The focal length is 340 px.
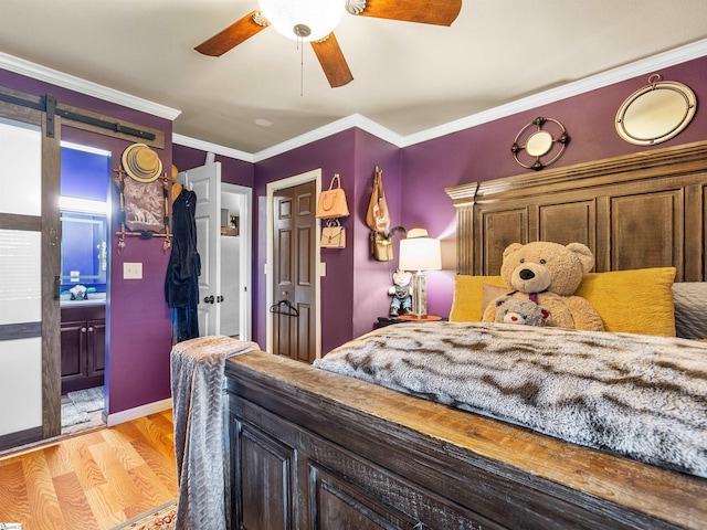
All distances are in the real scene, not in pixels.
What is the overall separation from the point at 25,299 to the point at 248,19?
2.28 metres

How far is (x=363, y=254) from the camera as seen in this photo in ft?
10.2

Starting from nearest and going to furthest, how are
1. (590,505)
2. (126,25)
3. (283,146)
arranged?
(590,505) < (126,25) < (283,146)

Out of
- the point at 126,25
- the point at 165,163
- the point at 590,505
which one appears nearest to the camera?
the point at 590,505

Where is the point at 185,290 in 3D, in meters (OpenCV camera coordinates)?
(-1.46, 0.23, 2.95)

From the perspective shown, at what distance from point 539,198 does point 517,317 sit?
1.22m

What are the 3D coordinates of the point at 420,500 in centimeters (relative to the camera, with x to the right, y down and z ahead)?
(12, 42, 60)

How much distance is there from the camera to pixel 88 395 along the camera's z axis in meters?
3.11

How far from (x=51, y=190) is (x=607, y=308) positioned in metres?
3.55

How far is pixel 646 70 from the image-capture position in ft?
7.27

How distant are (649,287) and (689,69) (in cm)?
151

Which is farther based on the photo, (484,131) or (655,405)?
(484,131)

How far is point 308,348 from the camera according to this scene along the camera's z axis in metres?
3.41

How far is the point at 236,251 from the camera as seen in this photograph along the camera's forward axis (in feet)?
15.7

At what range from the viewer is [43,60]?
2201mm

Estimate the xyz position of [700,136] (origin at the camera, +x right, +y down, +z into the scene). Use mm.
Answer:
(2106, -780, 2057)

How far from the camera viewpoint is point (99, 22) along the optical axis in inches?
73.4

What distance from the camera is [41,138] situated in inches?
90.9

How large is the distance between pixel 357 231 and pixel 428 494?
2.58m

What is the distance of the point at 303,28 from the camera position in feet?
4.51

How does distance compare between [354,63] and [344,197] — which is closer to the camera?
[354,63]

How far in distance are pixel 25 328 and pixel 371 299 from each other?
2520mm

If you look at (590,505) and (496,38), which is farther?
(496,38)
